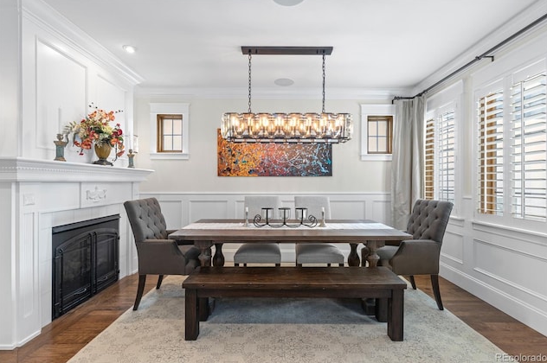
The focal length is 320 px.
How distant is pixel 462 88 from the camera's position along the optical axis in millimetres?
3735

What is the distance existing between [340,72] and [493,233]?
2.57 meters

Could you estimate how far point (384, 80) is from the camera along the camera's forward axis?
14.9ft

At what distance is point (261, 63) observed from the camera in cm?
387

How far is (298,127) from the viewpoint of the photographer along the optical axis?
342 centimetres

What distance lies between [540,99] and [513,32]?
2.40ft

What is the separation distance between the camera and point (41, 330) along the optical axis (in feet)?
8.76

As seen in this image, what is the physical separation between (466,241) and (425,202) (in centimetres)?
73

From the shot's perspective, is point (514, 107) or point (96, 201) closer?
point (514, 107)

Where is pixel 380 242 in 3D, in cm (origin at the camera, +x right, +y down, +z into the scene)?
(98, 56, 293)

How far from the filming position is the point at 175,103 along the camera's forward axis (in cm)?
502

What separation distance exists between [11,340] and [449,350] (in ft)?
10.7

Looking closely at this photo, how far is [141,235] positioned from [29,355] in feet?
3.80

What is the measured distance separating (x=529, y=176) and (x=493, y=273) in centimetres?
106

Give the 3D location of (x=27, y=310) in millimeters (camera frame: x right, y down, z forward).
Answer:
(-1938, 1018, 2520)

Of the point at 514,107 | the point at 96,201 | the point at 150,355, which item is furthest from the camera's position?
the point at 96,201

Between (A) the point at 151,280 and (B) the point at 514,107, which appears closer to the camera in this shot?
(B) the point at 514,107

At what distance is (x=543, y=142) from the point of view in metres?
2.58

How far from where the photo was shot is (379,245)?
294 cm

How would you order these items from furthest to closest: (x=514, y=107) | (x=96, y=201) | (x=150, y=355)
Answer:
1. (x=96, y=201)
2. (x=514, y=107)
3. (x=150, y=355)

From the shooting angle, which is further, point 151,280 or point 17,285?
point 151,280

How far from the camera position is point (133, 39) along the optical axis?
3.28 meters

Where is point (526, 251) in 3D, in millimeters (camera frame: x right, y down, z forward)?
(2199, 605, 2767)
